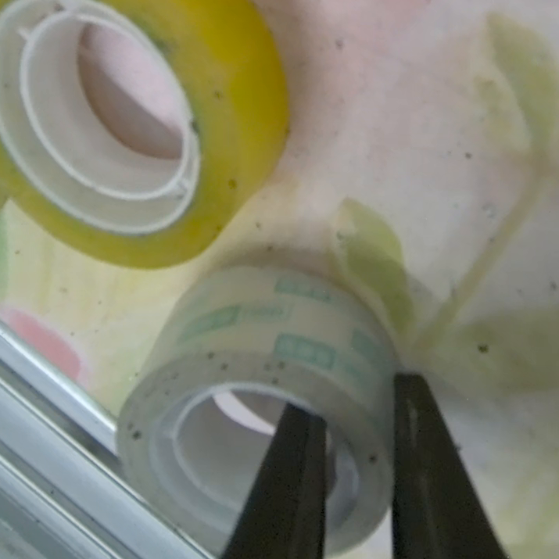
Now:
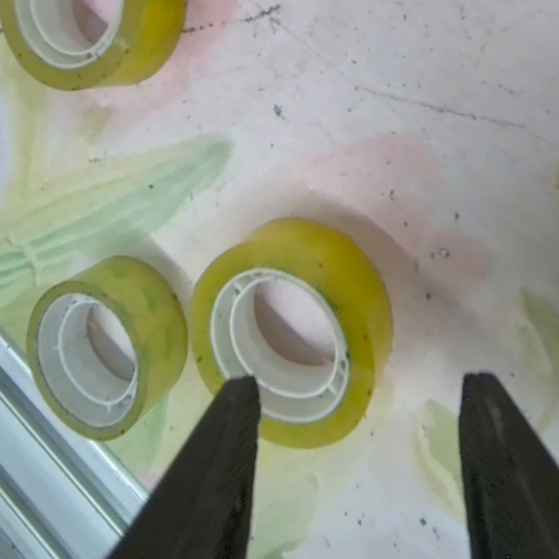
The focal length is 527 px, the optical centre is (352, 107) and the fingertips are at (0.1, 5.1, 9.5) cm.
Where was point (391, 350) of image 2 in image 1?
[287, 132]
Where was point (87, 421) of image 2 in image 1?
out of view
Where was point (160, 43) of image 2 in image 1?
out of view
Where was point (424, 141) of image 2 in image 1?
out of view
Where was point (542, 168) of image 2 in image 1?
out of view
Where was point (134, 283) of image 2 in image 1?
out of view
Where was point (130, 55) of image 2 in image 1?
out of view
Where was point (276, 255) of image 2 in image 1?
out of view
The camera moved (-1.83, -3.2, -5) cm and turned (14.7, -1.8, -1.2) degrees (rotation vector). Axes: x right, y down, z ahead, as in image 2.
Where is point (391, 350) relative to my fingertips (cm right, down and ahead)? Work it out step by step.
Same point in image 1: (287, 132)
Lens distortion: small
Corrected for the turn = (287, 132) rotated by (-14.7, 1.8, 1.2) degrees = (299, 271)
Shift in x = 299 - 391 = -92 px
Pixels from centre = 299 - 352 = -53 px
Depth = (focal length * move right - pixels from centre * move ahead) / shift = (527 * (-1.83) - (-53) * (-5)) / (-92) = (-964.41 - 265) / (-92) = -1229.41 / (-92) = 13.4 cm
Right of the camera ~ 1.0 cm
Down from the camera ~ 5.8 cm
Offset = (right, down, depth) - fingertips = (1.0, 5.8, 13.4) - (0.1, 5.1, 9.5) = (0.9, 0.7, 3.9) cm
If I closed now, would that point be between the fingertips? no
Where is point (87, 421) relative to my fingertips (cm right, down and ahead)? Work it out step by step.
Same point in image 1: out of view, so can't triangulate
Depth by eye ~ 14.7 cm
Right of the camera ~ -7.4 cm
Down from the camera ~ 8.2 cm
Offset = (right, down, depth) - fingertips = (-7.4, 8.2, 14.7) - (0.1, 5.1, 9.5) = (-7.5, 3.1, 5.2) cm
If I closed now, would that point be between the fingertips? no
